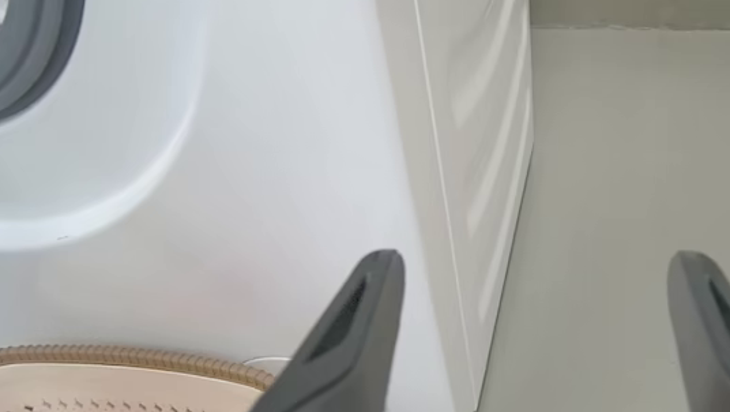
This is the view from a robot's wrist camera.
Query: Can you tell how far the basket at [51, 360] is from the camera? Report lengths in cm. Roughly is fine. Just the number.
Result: 51
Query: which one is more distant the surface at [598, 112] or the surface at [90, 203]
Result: surface at [598, 112]
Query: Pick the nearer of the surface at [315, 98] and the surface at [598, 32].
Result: surface at [315, 98]
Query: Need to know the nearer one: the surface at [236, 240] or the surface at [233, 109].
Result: surface at [233, 109]
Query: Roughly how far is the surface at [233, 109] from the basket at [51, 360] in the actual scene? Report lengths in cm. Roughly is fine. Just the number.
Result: 28
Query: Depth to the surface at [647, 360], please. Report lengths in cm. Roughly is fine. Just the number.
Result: 54
